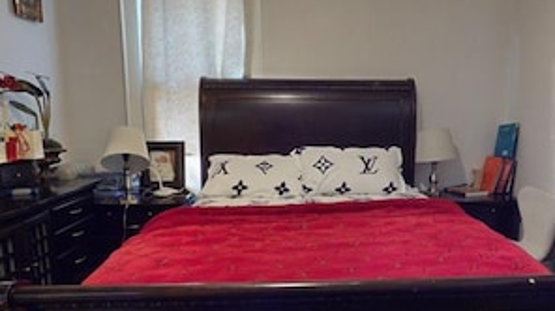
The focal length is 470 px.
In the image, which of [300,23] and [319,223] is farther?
[300,23]

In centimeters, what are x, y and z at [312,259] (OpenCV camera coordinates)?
(14, 41, 180)

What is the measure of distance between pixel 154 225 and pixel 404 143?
6.26 ft

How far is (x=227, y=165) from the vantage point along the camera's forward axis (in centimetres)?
320

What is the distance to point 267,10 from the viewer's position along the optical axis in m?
3.54

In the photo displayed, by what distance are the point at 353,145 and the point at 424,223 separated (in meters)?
1.26

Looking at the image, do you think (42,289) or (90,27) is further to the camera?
(90,27)

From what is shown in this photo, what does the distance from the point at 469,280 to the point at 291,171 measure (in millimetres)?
2039

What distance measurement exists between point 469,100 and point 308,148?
52.4 inches

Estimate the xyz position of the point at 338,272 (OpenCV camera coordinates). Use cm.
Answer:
(22, 42, 164)

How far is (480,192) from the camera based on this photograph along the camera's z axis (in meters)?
3.30

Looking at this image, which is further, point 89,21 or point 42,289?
point 89,21

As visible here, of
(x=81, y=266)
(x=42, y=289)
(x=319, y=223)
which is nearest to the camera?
(x=42, y=289)

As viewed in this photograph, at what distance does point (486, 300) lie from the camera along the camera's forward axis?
3.94 ft

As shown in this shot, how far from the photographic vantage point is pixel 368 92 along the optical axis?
343 centimetres

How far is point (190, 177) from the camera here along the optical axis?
3.67 metres

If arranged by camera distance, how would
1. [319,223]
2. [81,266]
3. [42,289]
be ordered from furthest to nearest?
[81,266] → [319,223] → [42,289]

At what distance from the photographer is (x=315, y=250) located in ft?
6.29

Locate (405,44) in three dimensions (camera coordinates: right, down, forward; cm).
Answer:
(98, -83, 354)

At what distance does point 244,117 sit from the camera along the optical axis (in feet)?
11.2

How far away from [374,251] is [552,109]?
5.86 feet

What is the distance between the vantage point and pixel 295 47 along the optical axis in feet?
11.7

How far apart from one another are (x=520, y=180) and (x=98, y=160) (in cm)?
310
